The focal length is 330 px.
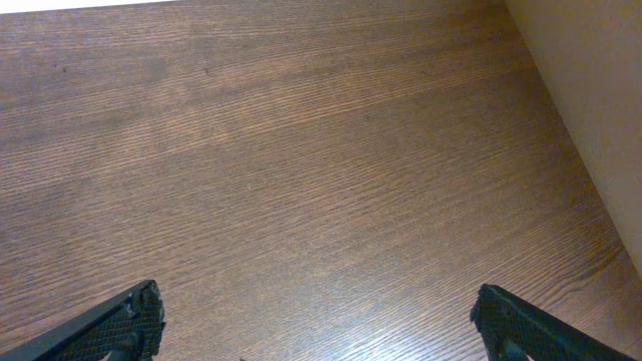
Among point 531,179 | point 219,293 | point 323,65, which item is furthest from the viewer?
point 531,179

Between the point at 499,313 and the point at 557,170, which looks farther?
the point at 557,170

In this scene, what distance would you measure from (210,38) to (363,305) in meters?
0.29

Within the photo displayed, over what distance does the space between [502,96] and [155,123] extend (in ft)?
1.33

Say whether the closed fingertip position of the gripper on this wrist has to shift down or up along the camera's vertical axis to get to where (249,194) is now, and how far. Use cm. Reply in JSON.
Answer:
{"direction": "up", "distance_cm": 2.2}

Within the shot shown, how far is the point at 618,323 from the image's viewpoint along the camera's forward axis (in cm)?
37.2

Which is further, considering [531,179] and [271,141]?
[531,179]

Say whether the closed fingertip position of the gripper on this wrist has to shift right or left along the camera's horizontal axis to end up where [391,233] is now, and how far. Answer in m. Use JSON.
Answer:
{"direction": "right", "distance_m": 0.072}

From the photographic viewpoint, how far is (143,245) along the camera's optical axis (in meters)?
0.25

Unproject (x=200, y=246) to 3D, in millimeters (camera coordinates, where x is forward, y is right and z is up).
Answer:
(263, -95, -54)

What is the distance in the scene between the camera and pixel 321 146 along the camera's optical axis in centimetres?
31.9

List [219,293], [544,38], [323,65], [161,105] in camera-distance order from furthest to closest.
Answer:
[544,38] > [323,65] > [161,105] > [219,293]

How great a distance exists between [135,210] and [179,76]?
12.6cm

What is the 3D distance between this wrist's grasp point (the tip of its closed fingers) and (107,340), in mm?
52

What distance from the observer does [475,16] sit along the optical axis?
445 mm

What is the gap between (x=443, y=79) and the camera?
15.50 inches

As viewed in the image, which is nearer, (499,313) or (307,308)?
(499,313)

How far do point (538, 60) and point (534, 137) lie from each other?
126mm

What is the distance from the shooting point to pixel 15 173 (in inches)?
9.40

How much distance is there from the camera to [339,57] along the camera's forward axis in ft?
1.17

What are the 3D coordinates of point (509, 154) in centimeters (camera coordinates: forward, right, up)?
(39.3, 23.2, 2.9)

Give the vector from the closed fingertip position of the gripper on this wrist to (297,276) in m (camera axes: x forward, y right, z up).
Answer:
(0.184, -0.017, -0.048)

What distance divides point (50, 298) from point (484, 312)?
10.77 inches

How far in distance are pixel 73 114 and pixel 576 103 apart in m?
0.56

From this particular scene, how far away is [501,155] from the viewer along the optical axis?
38.9 centimetres

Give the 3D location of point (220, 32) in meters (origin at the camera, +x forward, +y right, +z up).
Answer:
(0.320, -0.097, 0.145)

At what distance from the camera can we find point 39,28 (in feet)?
0.89
